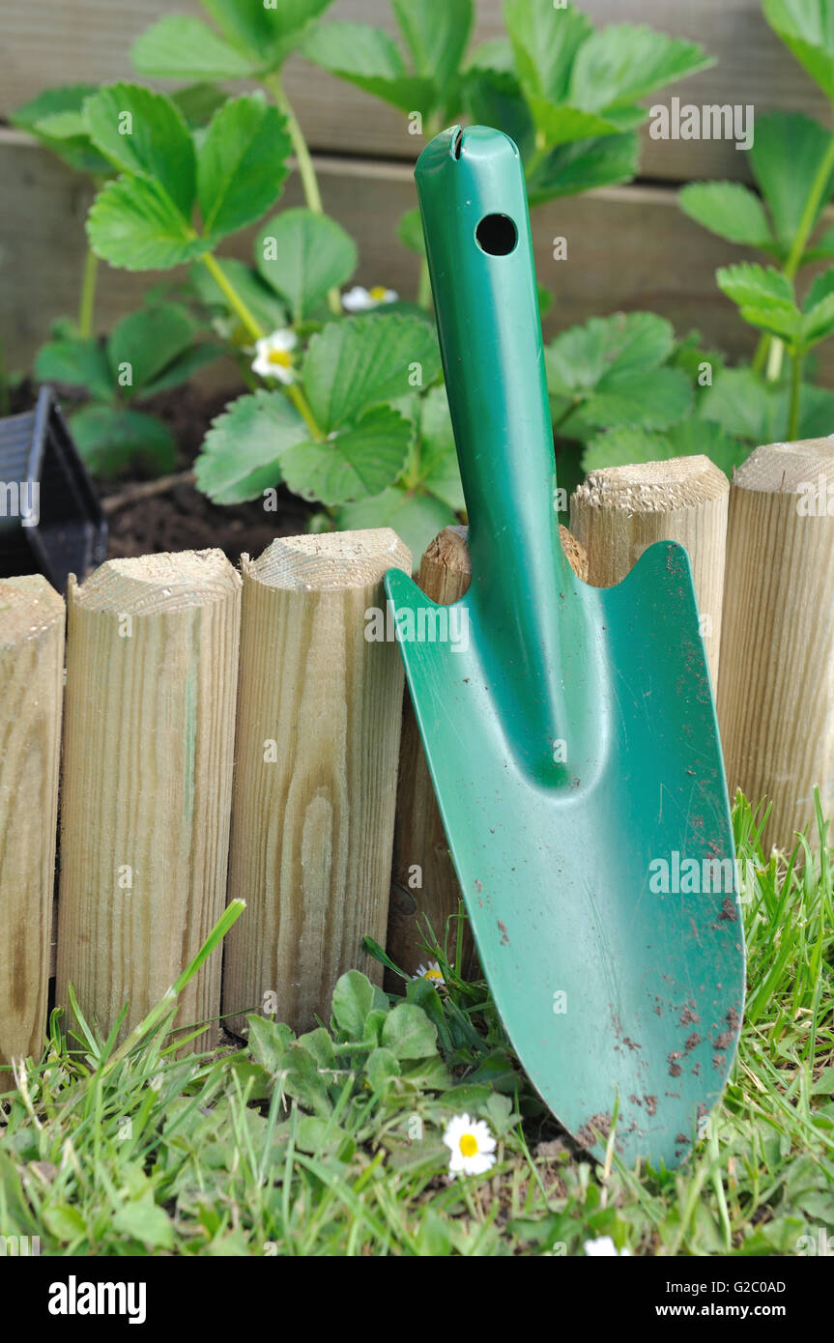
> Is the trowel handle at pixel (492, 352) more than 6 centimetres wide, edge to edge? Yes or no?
No.
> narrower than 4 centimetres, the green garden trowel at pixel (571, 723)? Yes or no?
No.
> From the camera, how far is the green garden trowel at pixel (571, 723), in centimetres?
I'd estimate 54.1 centimetres.
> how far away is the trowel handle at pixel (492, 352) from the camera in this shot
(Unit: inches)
It's roughly 20.6 inches from the lens.
